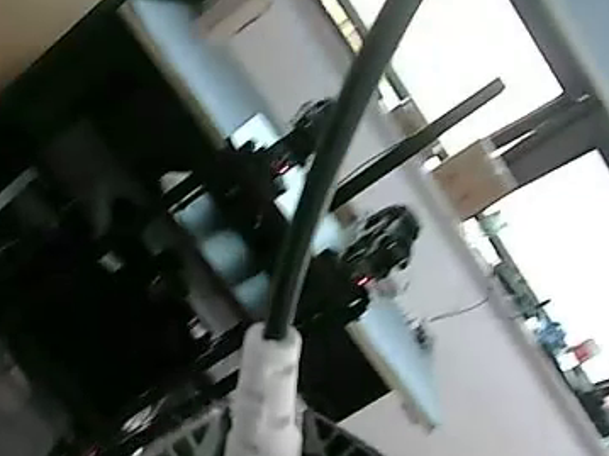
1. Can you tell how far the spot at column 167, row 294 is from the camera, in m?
1.810 m.
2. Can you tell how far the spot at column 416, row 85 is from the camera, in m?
2.301 m.
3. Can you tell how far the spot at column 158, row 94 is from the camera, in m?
1.973 m.
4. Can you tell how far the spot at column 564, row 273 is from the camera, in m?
2.349 m.
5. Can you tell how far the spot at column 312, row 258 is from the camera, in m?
1.356 m.
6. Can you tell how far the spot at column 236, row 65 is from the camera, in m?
2.185 m.
